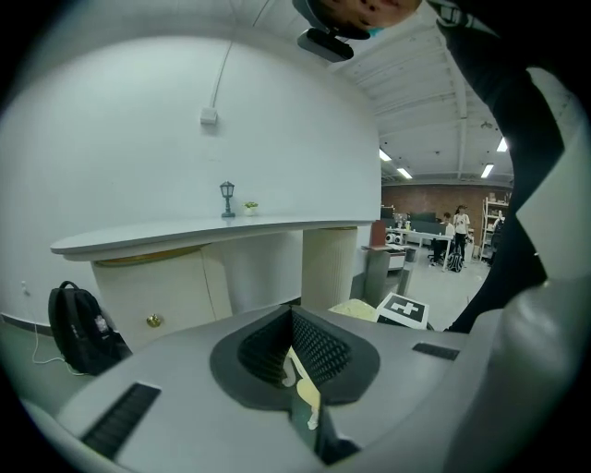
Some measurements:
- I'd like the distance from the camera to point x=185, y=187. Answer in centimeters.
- 56.8 cm.
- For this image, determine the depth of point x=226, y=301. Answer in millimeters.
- 414 mm.
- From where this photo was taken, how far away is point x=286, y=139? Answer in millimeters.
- 806 mm.
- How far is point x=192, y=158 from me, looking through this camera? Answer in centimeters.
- 55.9 cm.
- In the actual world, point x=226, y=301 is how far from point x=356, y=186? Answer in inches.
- 54.6 in.
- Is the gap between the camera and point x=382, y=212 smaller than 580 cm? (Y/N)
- Y.
